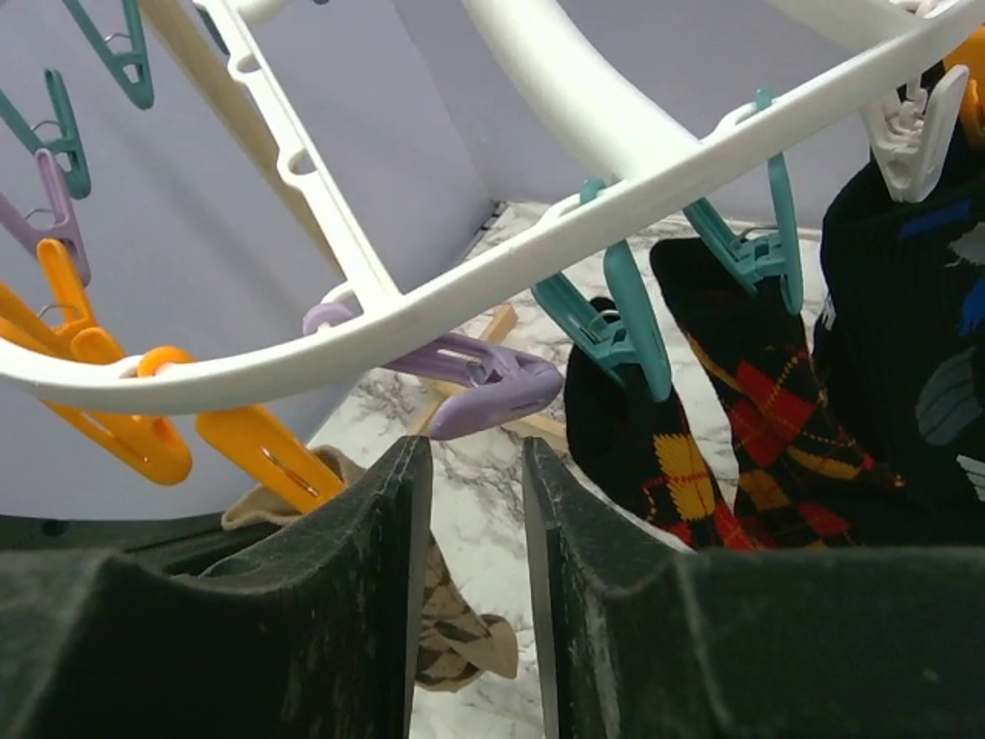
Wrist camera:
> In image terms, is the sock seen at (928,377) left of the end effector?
no
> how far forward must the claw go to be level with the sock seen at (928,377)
approximately 3.6 in
